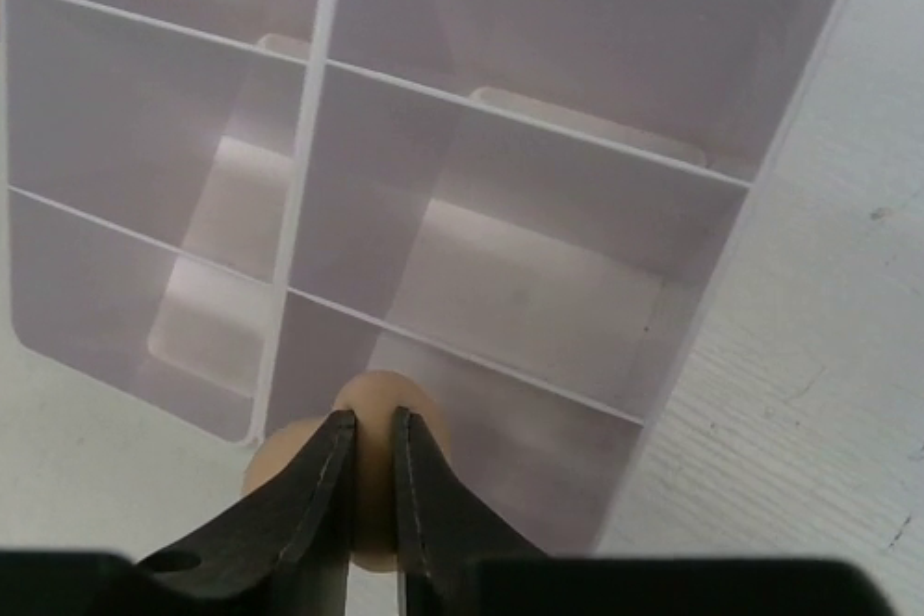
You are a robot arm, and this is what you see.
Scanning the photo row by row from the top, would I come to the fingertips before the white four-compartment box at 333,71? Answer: no
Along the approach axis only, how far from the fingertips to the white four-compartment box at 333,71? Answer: 6.8 cm
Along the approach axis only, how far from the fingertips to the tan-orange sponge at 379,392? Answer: 1.0 cm
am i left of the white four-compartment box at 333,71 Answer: no
